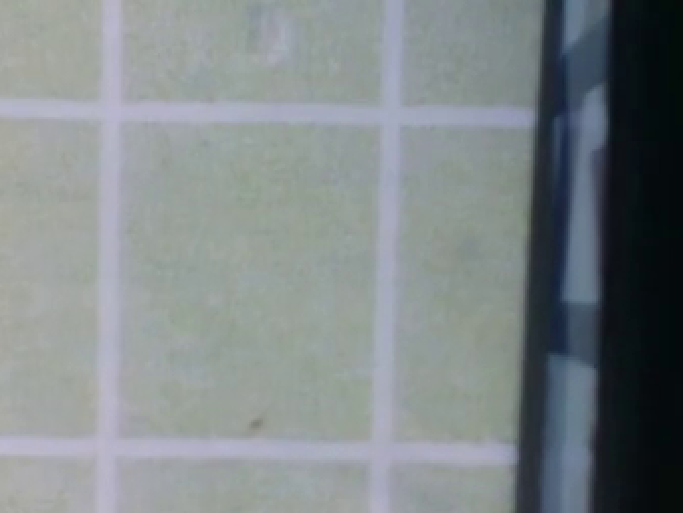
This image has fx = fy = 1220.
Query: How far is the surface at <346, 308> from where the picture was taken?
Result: approx. 19.7 cm
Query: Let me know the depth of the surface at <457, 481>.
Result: approx. 19.6 cm
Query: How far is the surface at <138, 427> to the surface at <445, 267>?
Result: approx. 5.6 cm
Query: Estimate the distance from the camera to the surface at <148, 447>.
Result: approx. 19.7 cm
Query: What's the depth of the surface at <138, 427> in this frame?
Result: approx. 19.7 cm
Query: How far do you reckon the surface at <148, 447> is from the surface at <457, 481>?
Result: approx. 5.0 cm
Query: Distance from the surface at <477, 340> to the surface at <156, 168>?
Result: approx. 5.8 cm
